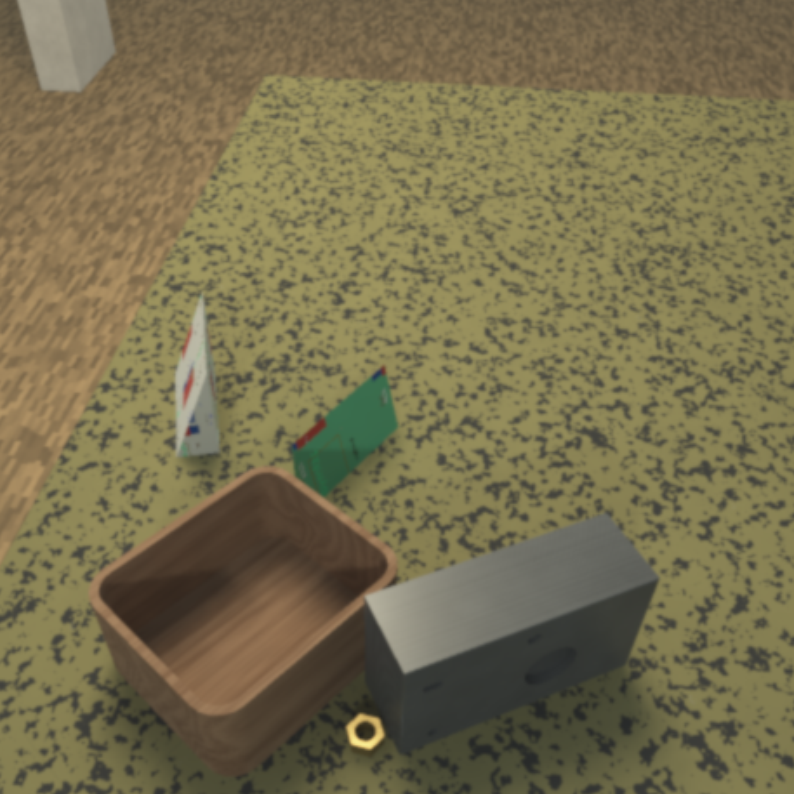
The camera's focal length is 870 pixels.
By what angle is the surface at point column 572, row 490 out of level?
approximately 0°
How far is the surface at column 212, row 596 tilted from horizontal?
approximately 0°
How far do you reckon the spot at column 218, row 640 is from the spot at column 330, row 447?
approximately 6 inches
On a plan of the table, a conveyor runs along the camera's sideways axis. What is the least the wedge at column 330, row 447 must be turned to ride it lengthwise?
approximately 55°
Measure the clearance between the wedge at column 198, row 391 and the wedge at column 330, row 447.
approximately 3 inches
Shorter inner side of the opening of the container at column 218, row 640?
approximately 5 inches
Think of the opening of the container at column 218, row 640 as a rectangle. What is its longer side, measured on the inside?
approximately 5 inches
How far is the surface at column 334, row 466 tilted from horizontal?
approximately 75°
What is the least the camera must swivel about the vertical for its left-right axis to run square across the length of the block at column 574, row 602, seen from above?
approximately 65°
